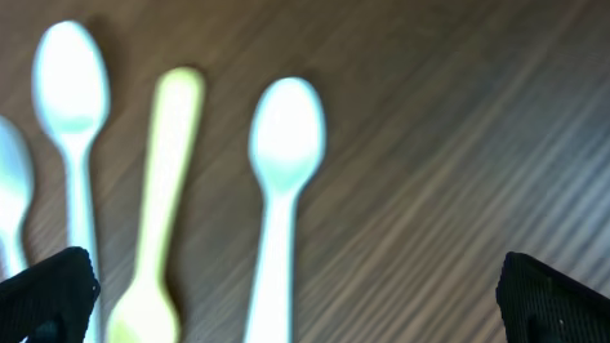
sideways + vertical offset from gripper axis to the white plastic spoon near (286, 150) It's 0.5 centimeters to the left and 2.8 centimeters down in the gripper's frame.
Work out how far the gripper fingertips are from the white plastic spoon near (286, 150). 11.1 centimeters in a straight line.
